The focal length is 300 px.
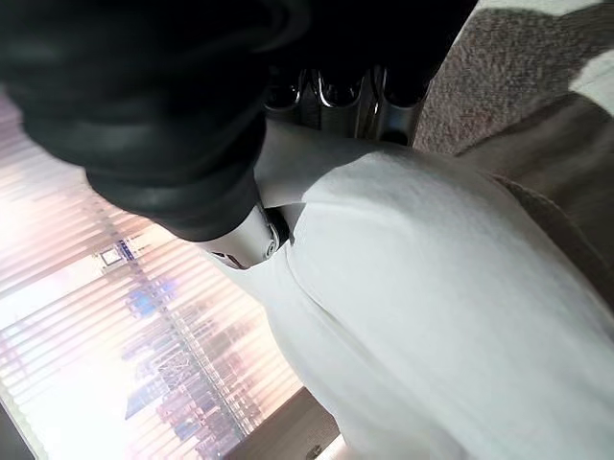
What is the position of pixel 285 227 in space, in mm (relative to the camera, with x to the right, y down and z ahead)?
(-3, -6, 109)

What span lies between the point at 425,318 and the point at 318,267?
0.119 feet

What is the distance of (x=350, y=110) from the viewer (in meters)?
0.092

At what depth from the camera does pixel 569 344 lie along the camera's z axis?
76 millimetres

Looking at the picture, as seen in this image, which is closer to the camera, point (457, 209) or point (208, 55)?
point (208, 55)

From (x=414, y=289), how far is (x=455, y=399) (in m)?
0.036

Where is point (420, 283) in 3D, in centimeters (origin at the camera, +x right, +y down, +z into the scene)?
(3.7, 1.1, 8.9)

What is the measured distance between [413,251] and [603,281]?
5.8 centimetres

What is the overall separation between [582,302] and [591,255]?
0.027m

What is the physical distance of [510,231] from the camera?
0.279 ft

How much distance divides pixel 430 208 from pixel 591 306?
4.6cm

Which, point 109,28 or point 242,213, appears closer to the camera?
point 109,28

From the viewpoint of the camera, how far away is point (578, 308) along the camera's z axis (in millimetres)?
76

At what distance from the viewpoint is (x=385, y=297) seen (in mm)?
96

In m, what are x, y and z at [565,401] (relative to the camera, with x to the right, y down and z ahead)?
(0.069, 0.040, 0.076)

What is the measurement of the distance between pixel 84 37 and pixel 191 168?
2.7 centimetres

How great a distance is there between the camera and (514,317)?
80mm

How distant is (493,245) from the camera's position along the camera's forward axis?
3.30 inches

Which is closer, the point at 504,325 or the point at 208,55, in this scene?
the point at 208,55

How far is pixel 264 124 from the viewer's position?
0.255 feet

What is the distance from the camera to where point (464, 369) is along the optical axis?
0.283 feet
